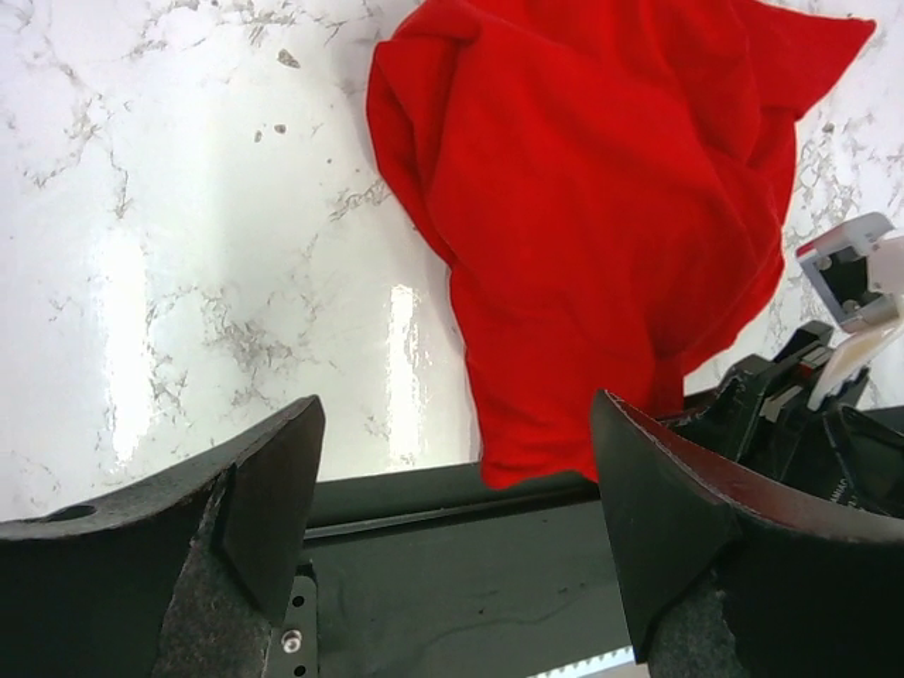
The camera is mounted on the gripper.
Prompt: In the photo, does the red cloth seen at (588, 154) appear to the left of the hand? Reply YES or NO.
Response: NO

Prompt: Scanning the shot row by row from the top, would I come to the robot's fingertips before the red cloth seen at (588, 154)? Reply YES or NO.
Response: NO

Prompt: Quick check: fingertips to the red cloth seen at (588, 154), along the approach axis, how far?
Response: 16.5cm

